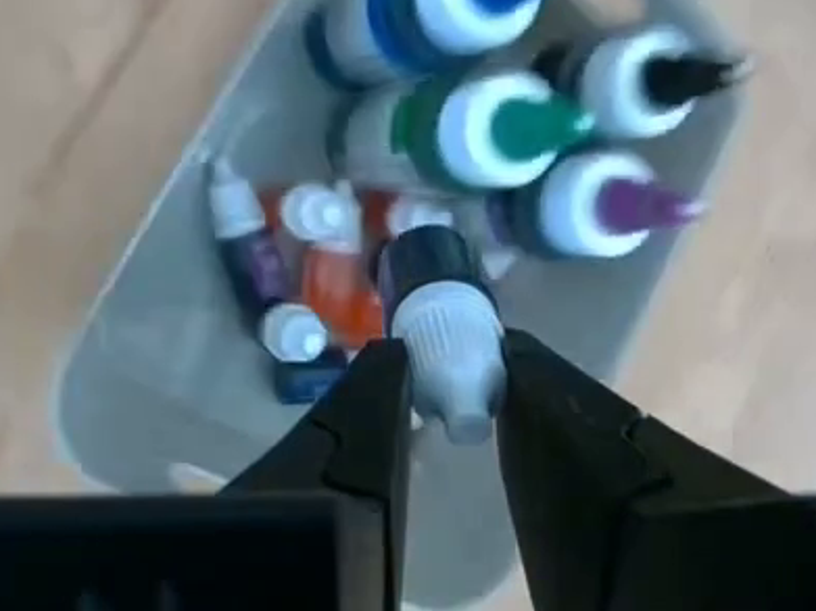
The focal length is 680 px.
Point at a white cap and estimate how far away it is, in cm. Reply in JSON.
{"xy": [291, 332], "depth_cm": 20.9}
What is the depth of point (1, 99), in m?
0.202
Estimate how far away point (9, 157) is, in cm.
20.4
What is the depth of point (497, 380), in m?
0.091
